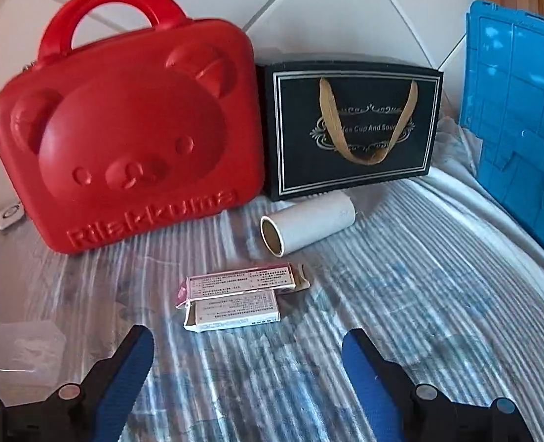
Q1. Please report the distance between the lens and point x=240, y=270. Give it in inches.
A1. Approximately 11.0 inches

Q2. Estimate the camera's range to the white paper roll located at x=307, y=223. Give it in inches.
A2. Approximately 12.1 inches

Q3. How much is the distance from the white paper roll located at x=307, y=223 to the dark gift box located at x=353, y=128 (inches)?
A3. Approximately 5.9 inches

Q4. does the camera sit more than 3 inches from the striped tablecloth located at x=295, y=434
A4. Yes

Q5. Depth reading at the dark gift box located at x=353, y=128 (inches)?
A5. Approximately 14.4 inches

